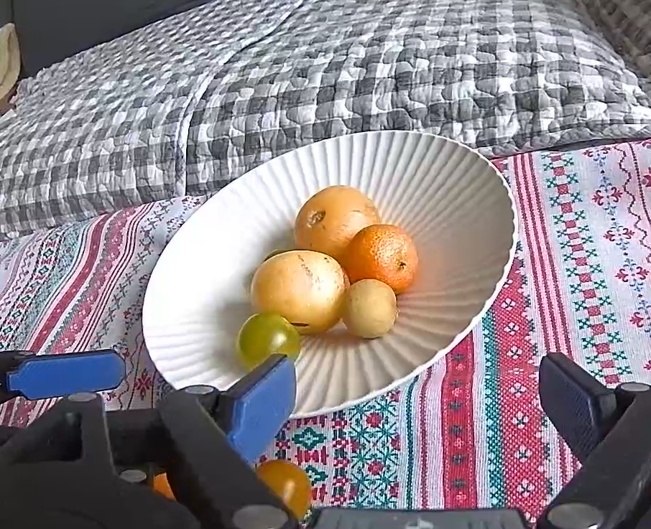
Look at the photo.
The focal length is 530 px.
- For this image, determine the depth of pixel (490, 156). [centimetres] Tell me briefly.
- Close to 32.9 cm.
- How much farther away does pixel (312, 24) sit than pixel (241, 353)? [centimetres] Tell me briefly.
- About 29.8 cm further away.
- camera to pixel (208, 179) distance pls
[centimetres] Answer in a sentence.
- The depth is 43.0 cm.
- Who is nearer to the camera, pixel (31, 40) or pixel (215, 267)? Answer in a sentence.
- Pretty sure it's pixel (215, 267).
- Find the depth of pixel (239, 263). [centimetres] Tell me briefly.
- Estimated at 33.2 cm.
